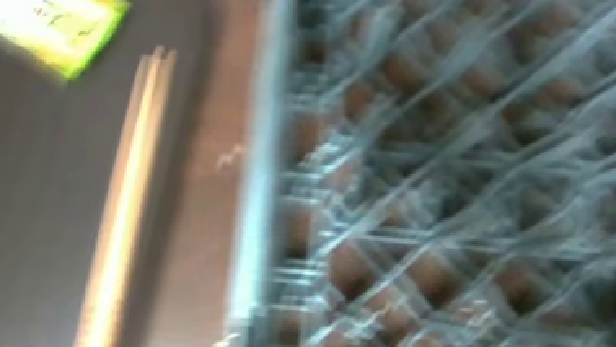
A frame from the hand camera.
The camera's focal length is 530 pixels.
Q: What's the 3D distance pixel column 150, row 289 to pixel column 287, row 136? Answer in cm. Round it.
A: 13 centimeters
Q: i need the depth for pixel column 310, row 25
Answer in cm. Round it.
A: 36 centimeters
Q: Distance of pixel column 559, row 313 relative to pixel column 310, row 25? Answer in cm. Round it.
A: 24 centimeters
